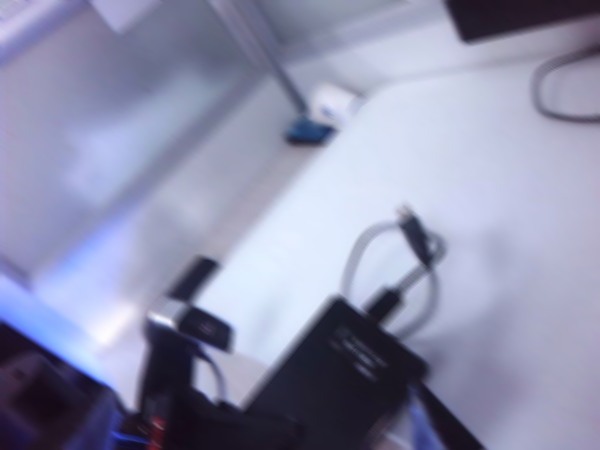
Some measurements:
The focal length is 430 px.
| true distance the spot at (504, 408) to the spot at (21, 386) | 303 mm |
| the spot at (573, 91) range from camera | 419 mm |
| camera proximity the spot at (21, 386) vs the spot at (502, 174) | the spot at (21, 386) |
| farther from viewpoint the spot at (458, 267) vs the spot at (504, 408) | the spot at (458, 267) |
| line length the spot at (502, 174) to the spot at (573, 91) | 120 mm |
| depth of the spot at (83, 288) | 676 mm |
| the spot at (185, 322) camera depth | 311 mm |
